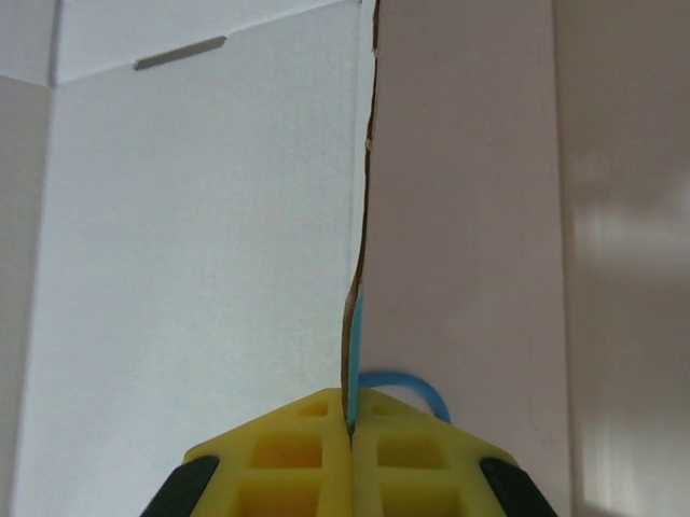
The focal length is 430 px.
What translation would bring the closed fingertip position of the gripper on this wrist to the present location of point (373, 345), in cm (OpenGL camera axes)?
(1.7, -1.9, -16.4)

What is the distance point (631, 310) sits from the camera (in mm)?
399

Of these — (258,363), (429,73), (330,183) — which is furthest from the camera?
(429,73)

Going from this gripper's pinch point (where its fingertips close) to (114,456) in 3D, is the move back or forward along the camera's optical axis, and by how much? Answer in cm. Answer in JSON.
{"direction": "forward", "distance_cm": 7.5}

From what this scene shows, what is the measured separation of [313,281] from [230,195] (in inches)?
2.44

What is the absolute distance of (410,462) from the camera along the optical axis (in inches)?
2.90

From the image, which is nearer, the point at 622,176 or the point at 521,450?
the point at 521,450

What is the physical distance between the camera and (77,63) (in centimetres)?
16.6

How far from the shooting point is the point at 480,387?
322 millimetres

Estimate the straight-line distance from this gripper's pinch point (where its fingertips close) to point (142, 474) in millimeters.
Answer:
131

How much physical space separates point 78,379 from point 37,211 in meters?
0.066

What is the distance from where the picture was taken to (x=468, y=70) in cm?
32.3

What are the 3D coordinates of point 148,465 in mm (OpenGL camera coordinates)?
(-82, -88, -177)

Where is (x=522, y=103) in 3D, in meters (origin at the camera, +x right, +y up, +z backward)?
(0.158, 0.136, -0.370)

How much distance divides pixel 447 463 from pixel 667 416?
43.5 cm

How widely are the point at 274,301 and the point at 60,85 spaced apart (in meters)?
0.128

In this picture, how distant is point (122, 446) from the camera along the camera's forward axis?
6.74 inches

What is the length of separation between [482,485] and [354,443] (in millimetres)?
20

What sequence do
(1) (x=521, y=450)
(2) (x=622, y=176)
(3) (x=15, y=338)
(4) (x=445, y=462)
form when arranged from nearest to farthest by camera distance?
(4) (x=445, y=462) → (3) (x=15, y=338) → (1) (x=521, y=450) → (2) (x=622, y=176)

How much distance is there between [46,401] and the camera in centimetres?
15.7

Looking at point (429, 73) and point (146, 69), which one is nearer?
point (146, 69)

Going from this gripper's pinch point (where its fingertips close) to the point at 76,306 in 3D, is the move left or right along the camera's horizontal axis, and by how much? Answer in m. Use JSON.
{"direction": "left", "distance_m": 0.105}

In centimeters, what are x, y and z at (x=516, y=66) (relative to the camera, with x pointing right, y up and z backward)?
(15.2, 16.8, -36.7)

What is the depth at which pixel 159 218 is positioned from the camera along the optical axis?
18.5cm

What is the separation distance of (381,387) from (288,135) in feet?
0.518

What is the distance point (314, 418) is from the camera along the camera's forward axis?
76 mm

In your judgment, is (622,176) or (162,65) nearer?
(162,65)
